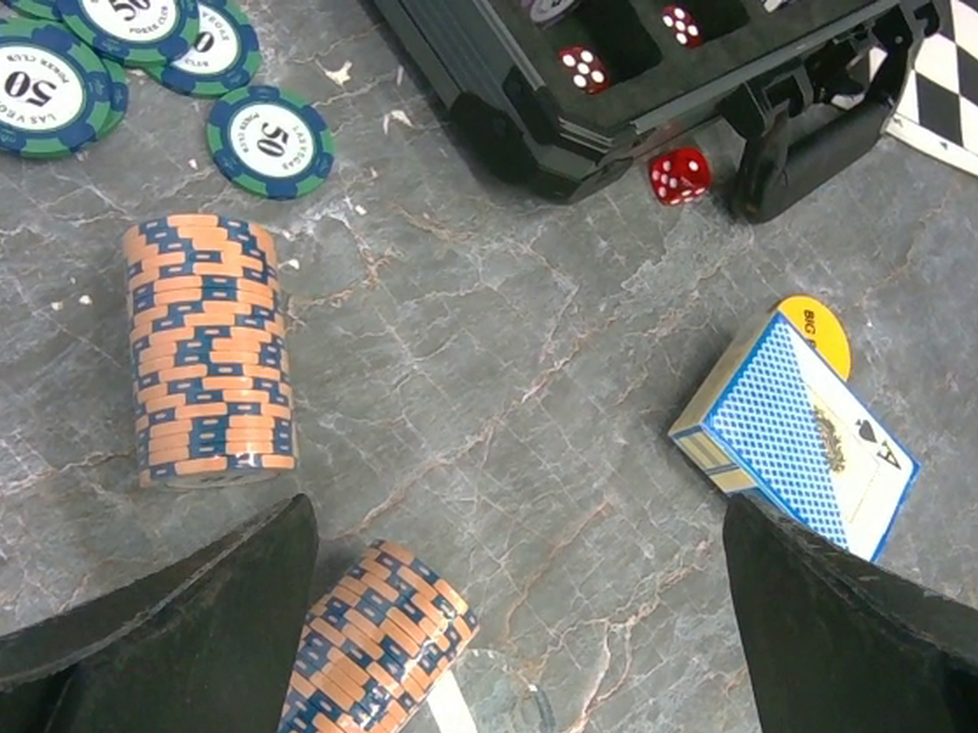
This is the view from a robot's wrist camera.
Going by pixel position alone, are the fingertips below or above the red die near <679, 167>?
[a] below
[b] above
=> a
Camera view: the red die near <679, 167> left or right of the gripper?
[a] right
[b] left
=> a
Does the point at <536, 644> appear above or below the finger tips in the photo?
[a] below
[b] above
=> a
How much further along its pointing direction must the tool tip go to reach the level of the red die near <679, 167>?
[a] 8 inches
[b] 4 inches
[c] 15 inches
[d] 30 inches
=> a
